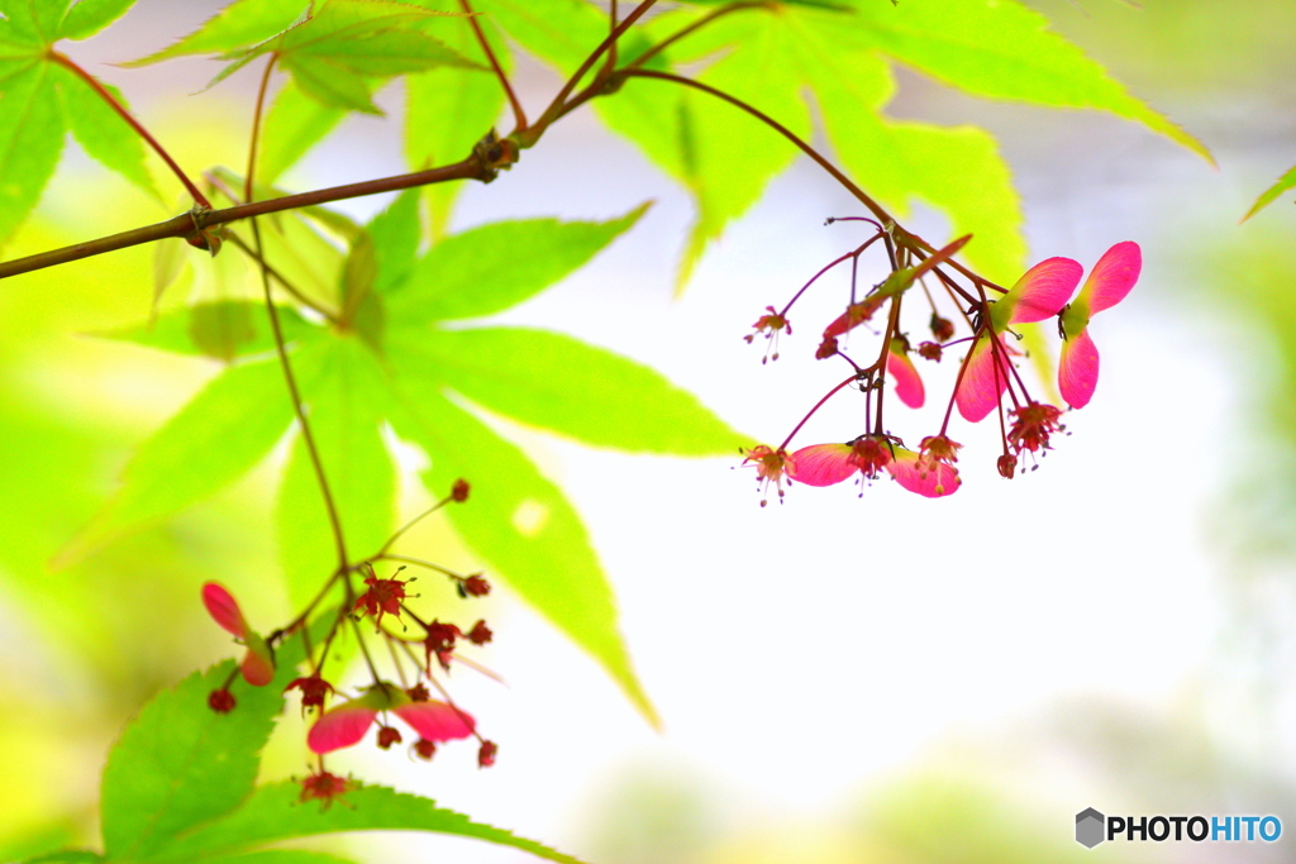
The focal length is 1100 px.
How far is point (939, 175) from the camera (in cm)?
11.2
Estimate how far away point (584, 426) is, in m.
0.114
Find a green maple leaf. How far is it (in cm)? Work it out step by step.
Pixel: (424, 409)
Opposite edges: (113, 335), (735, 434)
Size in pixels = sqrt((735 - 113)^2 + (434 - 335)^2) = 630 px
Physical size: about 6.5 cm
Distance from the camera = focal length * physical size / size in pixels = 1100 * 6.5 / 630 = 11.3 cm
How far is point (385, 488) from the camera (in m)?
0.117
